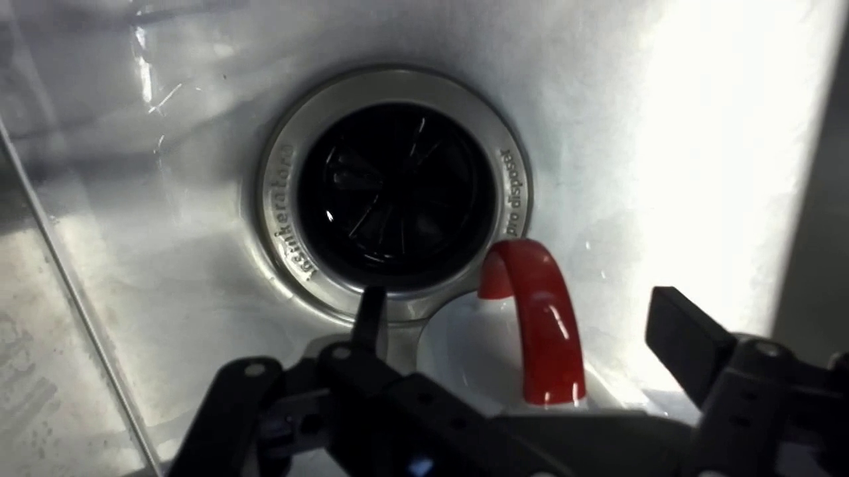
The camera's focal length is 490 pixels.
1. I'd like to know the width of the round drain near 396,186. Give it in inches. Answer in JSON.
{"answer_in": 4.5}
